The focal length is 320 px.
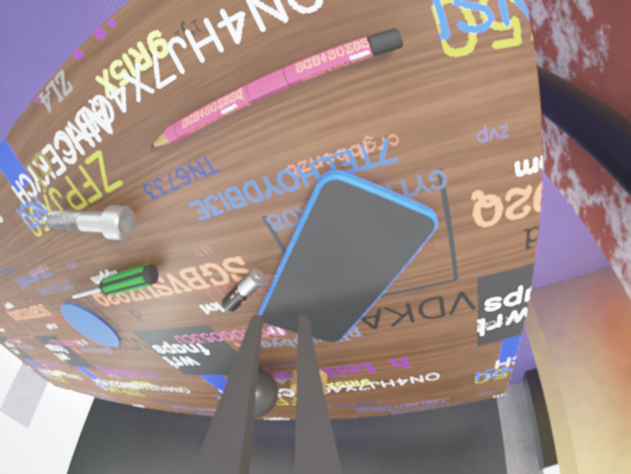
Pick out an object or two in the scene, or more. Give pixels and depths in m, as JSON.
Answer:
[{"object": "bolt", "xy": [96, 221], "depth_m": 0.198}, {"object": "pencil", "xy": [283, 81], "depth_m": 0.138}, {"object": "coaster", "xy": [90, 324], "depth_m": 0.345}, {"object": "screwdriver", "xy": [124, 281], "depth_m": 0.244}, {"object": "battery", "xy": [244, 289], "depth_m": 0.234}, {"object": "phone", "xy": [344, 255], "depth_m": 0.209}]

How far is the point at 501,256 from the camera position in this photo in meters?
0.21

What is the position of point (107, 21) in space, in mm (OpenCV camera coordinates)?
(-113, -117, 123)

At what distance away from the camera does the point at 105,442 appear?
748 mm

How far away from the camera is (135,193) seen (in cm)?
20.1

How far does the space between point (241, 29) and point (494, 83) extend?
127 millimetres

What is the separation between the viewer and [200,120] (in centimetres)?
15.4

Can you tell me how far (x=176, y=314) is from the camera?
29.7 cm

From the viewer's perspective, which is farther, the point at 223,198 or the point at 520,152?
the point at 223,198

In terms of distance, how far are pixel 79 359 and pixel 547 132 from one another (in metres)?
1.12

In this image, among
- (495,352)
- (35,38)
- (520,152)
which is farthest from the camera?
(35,38)

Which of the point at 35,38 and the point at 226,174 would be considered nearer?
the point at 226,174

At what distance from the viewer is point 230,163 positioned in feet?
0.59

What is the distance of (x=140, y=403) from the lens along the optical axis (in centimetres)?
59.0

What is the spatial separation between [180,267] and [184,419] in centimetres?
73.6

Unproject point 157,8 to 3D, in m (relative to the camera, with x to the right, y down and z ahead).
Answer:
(-0.080, -0.115, 0.121)

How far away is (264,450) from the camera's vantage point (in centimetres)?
61.5

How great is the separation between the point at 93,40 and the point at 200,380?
42.6 centimetres
